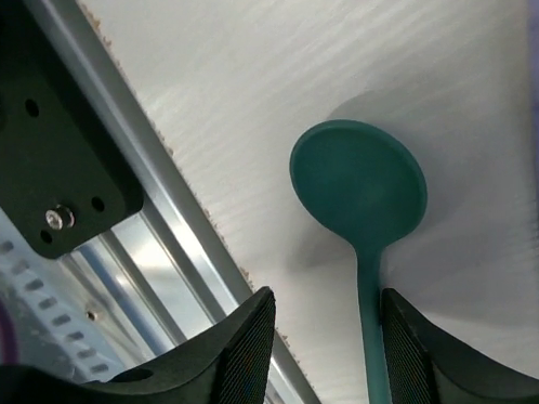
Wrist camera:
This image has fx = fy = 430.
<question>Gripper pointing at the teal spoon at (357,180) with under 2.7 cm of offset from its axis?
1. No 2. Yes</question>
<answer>1. No</answer>
